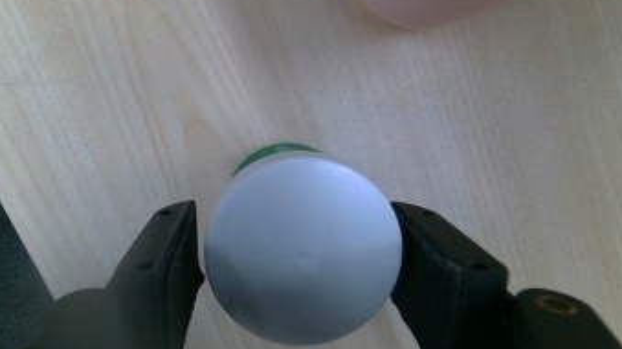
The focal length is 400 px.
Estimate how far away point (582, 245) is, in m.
0.14
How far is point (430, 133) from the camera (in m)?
0.13
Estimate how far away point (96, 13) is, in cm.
12.3
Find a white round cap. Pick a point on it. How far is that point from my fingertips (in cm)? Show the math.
Where the fingertips would meet: pixel (287, 230), depth: about 11.2 cm
White round cap: pixel (303, 239), depth: about 7.5 cm
Forward = object depth - fingertip depth = 7.5 - 11.2 = -3.7 cm
Right of the fingertips: about 0.0 cm
Down from the fingertips: about 0.0 cm
Distance = sqrt(forward^2 + right^2 + down^2) = sqrt((-3.7)^2 + 0.0^2 + 0.0^2) = 3.7 cm
